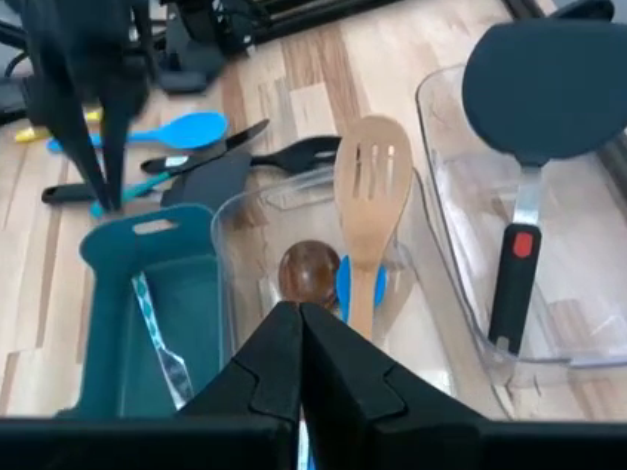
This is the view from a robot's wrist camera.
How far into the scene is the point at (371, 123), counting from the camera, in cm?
38.9 cm
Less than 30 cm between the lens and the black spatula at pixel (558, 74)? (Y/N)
N
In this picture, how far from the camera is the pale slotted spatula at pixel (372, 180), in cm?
38.2 cm
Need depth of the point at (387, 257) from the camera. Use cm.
46.4 cm
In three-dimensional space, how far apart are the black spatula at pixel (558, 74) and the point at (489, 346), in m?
0.220 m
